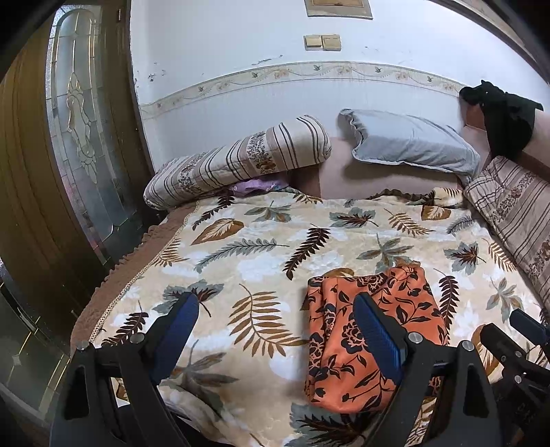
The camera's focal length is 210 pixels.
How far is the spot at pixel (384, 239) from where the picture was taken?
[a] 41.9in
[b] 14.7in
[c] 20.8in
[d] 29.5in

c

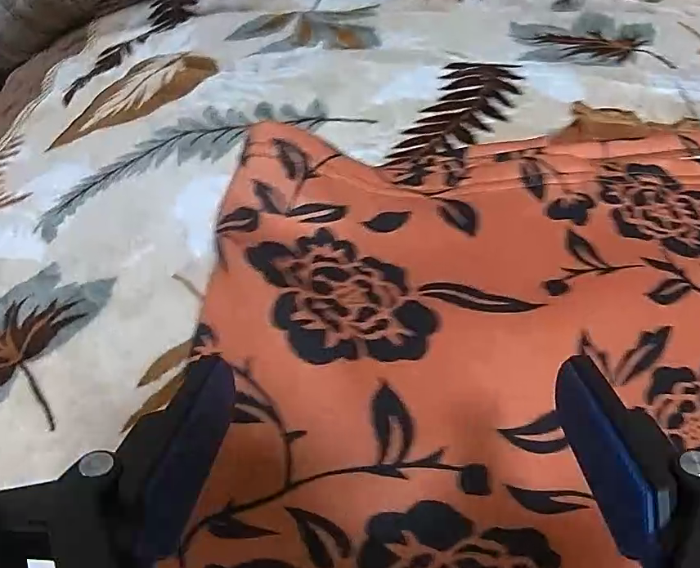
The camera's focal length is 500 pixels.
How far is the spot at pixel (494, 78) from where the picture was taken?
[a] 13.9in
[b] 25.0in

a

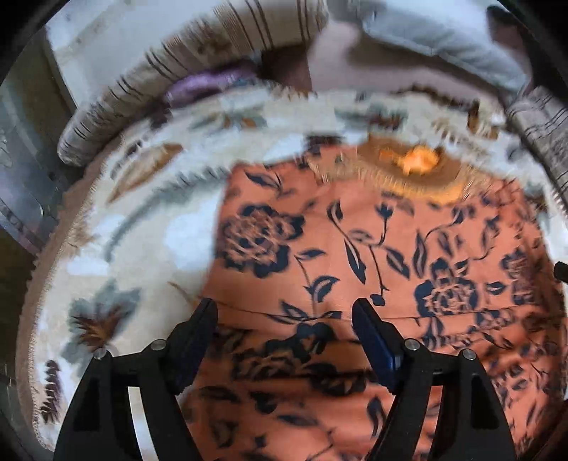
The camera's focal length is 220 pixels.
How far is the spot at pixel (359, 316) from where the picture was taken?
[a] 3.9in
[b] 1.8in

a

